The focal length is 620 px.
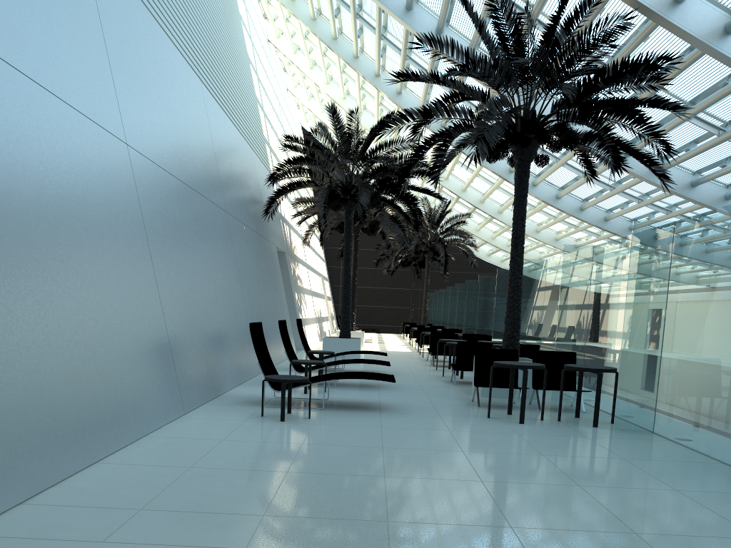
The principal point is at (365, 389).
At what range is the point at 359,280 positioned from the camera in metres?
41.1

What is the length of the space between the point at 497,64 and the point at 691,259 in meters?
4.48

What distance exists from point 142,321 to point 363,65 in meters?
18.3

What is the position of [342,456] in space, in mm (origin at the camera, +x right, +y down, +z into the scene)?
(-221, 633, 5915)

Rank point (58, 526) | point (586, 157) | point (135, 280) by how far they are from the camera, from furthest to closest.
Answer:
1. point (586, 157)
2. point (135, 280)
3. point (58, 526)

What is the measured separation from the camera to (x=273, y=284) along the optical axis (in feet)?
54.7

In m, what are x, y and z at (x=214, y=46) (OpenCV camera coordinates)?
(-3.43, -7.82, 14.15)

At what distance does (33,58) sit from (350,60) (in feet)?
60.8

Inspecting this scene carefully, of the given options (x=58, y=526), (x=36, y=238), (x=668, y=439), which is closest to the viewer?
(x=58, y=526)

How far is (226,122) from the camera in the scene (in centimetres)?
1401

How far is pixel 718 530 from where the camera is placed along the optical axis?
4.25m

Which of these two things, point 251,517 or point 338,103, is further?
point 338,103

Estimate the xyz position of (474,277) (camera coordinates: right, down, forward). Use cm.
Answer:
(717, -741, 4097)

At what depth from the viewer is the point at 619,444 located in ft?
23.4

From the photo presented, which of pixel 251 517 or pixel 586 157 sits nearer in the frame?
pixel 251 517

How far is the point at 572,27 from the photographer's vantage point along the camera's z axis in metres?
10.3

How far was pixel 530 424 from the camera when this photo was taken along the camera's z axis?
8211 millimetres

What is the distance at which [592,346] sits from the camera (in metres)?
10.3

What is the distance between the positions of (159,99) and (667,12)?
26.6ft

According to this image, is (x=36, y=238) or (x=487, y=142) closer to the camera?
(x=36, y=238)

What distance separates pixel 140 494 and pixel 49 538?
3.03ft

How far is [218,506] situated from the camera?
4.28 meters

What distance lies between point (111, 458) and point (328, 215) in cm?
1643
